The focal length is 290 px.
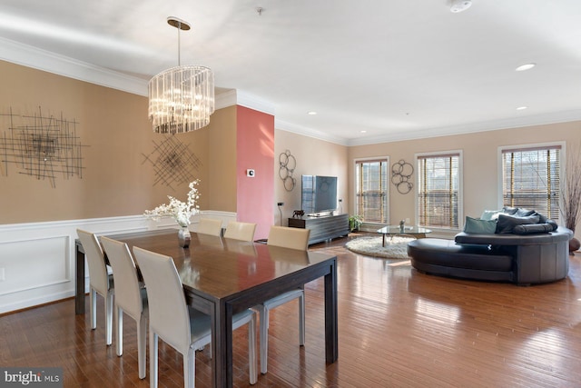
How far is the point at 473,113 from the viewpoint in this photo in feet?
19.0

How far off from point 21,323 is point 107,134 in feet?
7.43

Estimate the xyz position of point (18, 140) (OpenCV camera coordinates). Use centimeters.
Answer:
(-293, -58, 312)

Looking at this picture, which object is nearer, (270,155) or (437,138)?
(270,155)

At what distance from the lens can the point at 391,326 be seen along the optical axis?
2.72 metres

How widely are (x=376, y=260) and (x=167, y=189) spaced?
3.72 metres

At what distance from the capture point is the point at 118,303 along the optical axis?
87.0 inches

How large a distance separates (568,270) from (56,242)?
6.87m

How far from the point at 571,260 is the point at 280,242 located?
18.3 feet

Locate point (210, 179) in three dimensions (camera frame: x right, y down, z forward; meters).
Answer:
(-1.38, -0.25, 4.97)

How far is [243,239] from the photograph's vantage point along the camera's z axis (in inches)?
122

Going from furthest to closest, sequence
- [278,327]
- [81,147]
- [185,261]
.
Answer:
[81,147], [278,327], [185,261]

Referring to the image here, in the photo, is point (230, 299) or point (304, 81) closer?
point (230, 299)

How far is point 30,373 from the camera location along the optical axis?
2.07 metres

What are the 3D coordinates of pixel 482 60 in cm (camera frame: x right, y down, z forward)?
(226, -157, 341)

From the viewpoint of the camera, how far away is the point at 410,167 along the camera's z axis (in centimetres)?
764

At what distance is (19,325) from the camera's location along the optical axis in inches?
109

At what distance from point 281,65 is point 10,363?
3.73 meters

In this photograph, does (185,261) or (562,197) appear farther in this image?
(562,197)

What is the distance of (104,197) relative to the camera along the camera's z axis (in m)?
3.77

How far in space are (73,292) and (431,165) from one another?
24.9 ft

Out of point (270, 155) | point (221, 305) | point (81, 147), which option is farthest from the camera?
point (270, 155)

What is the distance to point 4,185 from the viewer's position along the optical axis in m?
3.02
